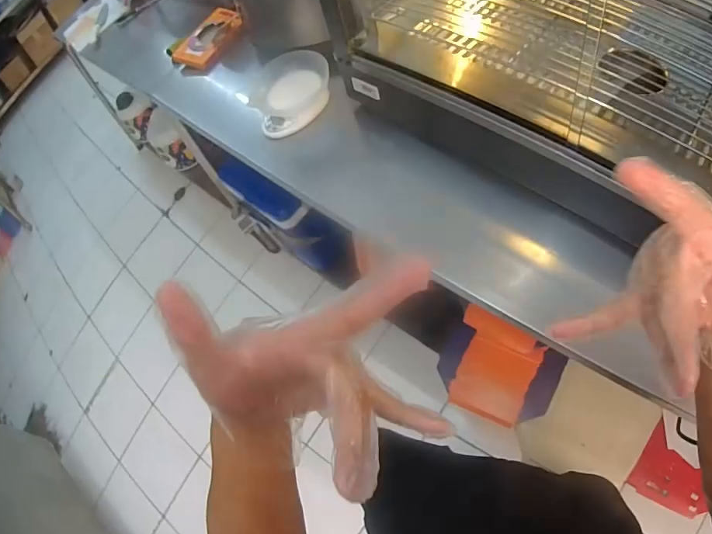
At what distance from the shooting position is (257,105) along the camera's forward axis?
0.907m

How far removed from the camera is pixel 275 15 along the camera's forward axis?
3.016ft

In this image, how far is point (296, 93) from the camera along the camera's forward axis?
88.0cm

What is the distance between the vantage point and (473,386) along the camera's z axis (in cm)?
106.7

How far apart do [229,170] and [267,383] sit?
1188mm

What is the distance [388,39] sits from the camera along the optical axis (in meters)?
0.887

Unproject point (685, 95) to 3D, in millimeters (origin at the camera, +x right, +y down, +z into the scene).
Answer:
(492, -270, 568)

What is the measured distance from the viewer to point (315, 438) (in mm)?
1468

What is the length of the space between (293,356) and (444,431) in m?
0.104

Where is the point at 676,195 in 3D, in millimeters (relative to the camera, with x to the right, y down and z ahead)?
(162, -37, 201)

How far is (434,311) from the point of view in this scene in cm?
114.9

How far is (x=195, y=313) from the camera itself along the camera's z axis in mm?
252

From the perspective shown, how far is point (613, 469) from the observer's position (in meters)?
0.885

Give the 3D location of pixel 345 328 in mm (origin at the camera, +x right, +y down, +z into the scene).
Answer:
(-6, 33, 256)
